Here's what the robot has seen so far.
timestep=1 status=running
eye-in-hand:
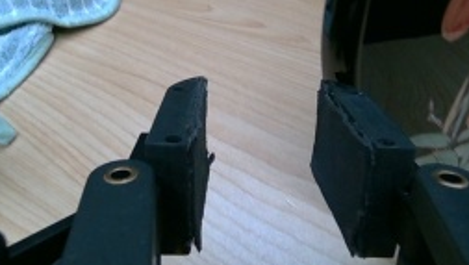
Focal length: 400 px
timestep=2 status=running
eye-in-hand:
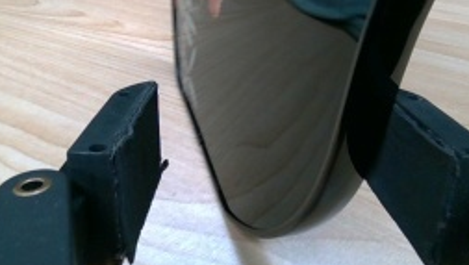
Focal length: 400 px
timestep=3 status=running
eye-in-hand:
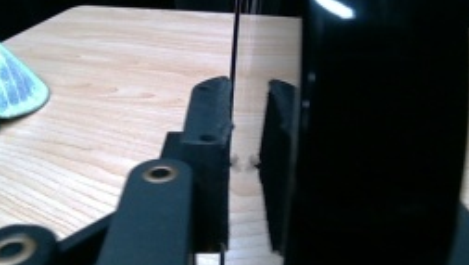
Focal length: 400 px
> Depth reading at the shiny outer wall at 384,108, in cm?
4.6
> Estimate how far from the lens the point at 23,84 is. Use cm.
43.3
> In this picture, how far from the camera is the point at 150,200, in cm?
6.8
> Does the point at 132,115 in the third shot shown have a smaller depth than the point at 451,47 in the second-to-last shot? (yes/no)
No
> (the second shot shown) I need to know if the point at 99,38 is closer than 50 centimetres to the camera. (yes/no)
Yes
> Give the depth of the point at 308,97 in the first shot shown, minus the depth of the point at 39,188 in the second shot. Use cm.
17.7
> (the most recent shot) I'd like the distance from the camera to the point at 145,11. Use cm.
64.6
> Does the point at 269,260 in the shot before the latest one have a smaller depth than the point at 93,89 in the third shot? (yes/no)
Yes
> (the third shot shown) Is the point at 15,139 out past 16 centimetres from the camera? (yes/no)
Yes
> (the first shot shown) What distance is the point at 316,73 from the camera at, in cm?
26.2
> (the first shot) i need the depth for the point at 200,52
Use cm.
28.1
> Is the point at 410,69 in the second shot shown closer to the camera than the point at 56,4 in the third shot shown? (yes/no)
Yes
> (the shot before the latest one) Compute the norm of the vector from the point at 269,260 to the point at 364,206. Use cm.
5.0
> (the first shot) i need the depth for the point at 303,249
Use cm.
18.0
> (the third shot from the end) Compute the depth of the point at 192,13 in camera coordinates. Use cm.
31.6
